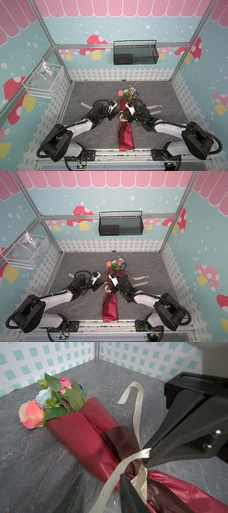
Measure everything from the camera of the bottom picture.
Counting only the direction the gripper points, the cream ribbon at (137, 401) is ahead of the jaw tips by 13 inches.
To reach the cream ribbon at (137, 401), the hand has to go right.
